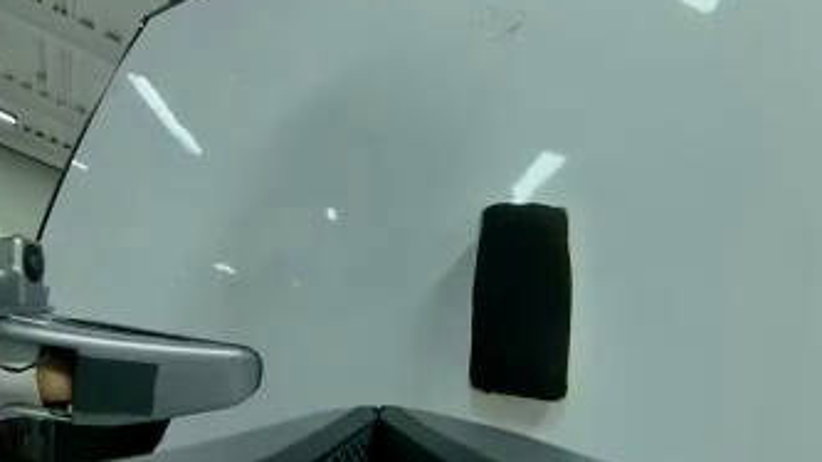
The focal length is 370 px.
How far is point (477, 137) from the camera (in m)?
0.266
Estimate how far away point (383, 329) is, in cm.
24.6
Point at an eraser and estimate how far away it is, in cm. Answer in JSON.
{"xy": [522, 302], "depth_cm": 20.5}
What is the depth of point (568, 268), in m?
0.207
